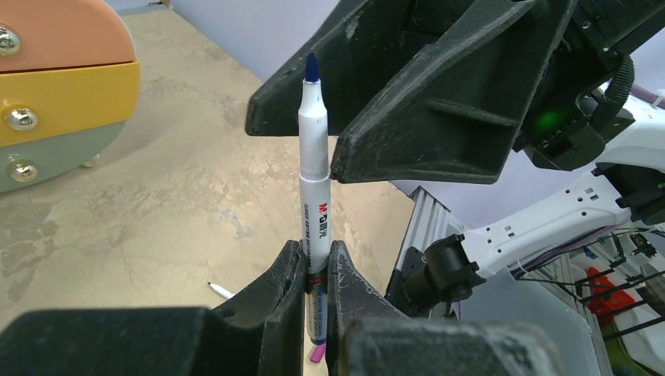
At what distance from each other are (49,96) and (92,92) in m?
0.036

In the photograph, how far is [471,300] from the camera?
672 millimetres

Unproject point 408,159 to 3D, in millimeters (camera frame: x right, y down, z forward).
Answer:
(23, -10, 106)

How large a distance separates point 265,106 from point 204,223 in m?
0.408

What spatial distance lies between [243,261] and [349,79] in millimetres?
389

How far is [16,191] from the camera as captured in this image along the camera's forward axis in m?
0.377

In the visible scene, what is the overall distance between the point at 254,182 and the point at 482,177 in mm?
479

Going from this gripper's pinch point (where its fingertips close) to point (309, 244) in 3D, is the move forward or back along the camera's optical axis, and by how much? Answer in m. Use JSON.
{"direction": "back", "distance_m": 0.032}

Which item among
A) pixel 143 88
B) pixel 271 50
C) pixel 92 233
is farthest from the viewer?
pixel 271 50

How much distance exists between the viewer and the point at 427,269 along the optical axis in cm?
54.5

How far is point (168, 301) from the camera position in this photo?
0.392 m

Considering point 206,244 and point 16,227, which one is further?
point 206,244

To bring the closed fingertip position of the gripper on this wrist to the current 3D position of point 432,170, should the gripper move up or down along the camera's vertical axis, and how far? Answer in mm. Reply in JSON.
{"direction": "up", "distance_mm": 31}

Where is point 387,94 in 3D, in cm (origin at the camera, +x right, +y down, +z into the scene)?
(1.3, -2.6, 9.1)

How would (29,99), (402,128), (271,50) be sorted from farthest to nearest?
1. (271,50)
2. (29,99)
3. (402,128)

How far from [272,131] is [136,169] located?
1.442 ft

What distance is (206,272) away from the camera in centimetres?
43.5

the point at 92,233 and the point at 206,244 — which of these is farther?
the point at 206,244

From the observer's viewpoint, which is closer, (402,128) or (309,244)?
(402,128)

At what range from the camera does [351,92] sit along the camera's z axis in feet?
0.451

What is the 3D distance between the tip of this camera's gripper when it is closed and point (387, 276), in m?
0.477

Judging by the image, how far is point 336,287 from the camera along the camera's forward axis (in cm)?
9.2

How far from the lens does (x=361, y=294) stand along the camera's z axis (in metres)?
0.087

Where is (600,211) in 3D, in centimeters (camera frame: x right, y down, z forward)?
(31.6, 2.3, 40.1)

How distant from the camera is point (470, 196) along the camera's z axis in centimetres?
78.2

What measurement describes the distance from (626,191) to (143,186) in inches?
23.96

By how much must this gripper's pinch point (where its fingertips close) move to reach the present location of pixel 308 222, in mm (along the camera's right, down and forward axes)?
(-2, -14, -37)
